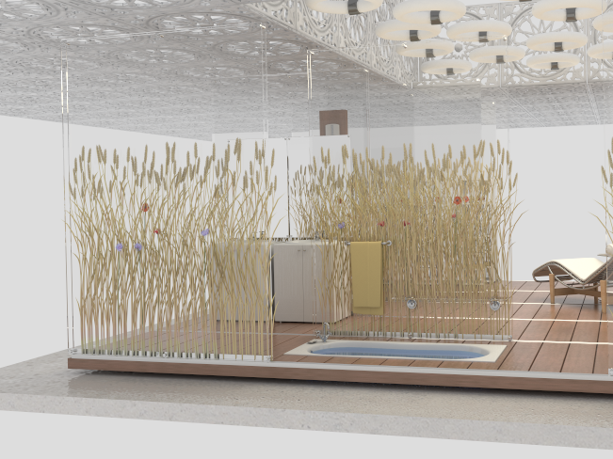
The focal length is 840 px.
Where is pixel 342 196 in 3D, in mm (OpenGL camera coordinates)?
(323, 301, -7510)

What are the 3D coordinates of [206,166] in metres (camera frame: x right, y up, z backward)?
(-0.78, 0.49, -6.58)

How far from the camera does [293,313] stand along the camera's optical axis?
8.47 metres

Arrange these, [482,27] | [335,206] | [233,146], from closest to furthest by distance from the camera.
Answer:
[233,146] → [335,206] → [482,27]

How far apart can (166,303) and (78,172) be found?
51.9 inches

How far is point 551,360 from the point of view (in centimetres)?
617

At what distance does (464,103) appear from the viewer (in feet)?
23.2

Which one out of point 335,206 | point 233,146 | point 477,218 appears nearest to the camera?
point 233,146

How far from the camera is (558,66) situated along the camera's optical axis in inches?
444

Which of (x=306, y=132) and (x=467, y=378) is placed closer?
(x=467, y=378)

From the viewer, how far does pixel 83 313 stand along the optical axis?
7043mm

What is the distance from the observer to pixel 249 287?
21.3 ft

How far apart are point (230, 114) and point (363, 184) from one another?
5.01ft

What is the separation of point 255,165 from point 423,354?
2067 mm

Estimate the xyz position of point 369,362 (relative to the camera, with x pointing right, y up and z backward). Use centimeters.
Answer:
(48, -101, -634)

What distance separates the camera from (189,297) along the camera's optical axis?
6686mm

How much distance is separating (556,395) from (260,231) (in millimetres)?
2484

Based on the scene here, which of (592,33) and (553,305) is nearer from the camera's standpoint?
(553,305)

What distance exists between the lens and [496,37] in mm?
6955

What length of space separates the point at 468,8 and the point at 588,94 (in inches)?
94.8

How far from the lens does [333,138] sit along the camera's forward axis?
752 cm

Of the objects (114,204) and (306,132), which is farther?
(306,132)

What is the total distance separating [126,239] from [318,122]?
6.56ft
